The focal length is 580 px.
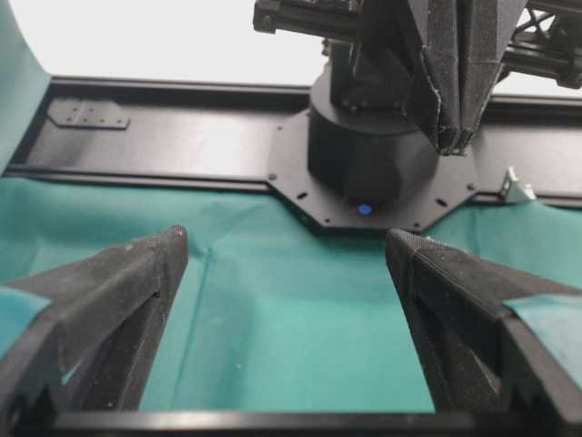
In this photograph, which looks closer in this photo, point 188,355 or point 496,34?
point 496,34

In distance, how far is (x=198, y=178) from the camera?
22.62 inches

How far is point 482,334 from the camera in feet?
0.309

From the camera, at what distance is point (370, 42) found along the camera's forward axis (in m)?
0.217

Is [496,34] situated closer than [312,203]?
Yes

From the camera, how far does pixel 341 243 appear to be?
0.519m

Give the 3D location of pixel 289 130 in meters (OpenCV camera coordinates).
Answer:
(0.009, -0.088, 0.605)

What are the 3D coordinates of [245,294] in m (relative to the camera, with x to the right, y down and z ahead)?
(-0.030, 0.066, 0.480)

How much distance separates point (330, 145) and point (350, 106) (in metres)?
0.038

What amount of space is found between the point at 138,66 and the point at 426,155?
0.441 meters

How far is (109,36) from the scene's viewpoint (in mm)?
844

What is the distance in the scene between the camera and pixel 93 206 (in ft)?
1.811

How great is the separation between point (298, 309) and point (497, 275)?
37.0cm

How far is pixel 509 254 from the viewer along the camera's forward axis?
0.504 m

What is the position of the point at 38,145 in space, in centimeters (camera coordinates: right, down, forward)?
(-27.0, -7.8, 64.3)

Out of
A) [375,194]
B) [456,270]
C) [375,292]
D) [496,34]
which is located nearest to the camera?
[456,270]

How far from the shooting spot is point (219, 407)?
0.411 m

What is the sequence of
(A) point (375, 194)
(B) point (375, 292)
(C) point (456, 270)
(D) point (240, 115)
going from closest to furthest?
(C) point (456, 270), (B) point (375, 292), (A) point (375, 194), (D) point (240, 115)

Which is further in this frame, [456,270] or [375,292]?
[375,292]

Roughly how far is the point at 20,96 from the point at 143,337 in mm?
608

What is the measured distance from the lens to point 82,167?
0.592 meters

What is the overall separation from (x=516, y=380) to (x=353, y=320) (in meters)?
0.383

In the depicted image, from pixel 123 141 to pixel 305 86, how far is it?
0.219 m
